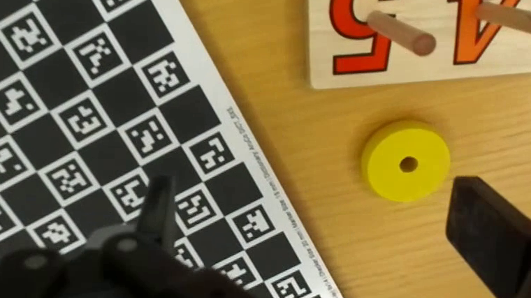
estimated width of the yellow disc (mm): 38
